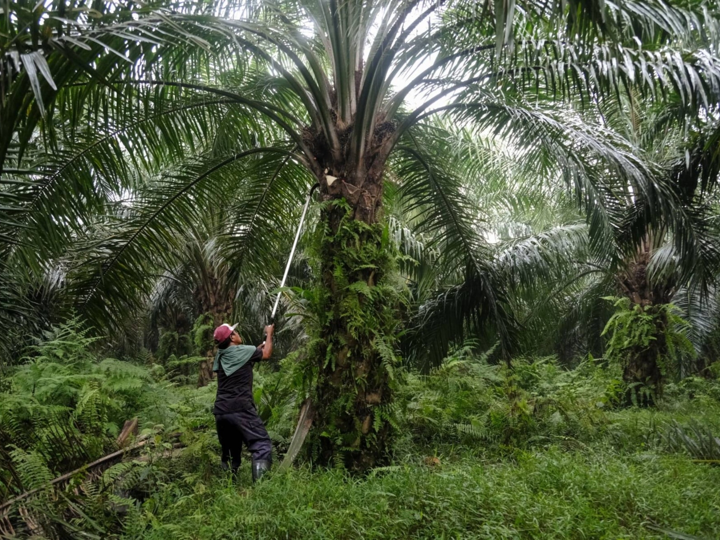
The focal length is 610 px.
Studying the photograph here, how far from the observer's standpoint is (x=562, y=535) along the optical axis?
3.94 meters

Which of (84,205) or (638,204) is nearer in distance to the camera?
(84,205)

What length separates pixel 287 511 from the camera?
4.26m

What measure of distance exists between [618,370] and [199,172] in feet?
27.9

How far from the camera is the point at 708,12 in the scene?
4681 mm

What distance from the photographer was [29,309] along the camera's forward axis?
191 inches

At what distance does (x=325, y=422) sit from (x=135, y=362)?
9.87m

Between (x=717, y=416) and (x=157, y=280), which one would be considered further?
(x=157, y=280)

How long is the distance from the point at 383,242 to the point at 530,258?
17.3ft

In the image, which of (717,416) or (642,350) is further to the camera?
(642,350)

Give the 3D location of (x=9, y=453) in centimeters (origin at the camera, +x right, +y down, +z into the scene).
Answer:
(-278, 146, 476)

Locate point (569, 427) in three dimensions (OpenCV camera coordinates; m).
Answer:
(2.59, 1.95, 7.56)

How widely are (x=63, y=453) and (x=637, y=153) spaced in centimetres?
630

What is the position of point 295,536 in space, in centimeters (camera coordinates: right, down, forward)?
(-44, 180, 410)

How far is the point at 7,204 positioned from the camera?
472cm

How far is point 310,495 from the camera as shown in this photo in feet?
15.1

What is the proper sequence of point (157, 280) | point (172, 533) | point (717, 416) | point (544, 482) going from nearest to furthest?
point (172, 533) < point (544, 482) < point (717, 416) < point (157, 280)

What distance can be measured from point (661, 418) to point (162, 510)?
6.45 metres

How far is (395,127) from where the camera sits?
6380 millimetres

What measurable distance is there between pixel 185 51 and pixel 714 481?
5.65 m

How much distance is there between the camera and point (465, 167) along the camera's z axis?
9087 mm

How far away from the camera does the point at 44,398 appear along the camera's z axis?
6.10m

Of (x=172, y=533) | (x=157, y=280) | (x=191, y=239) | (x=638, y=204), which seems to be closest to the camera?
(x=172, y=533)
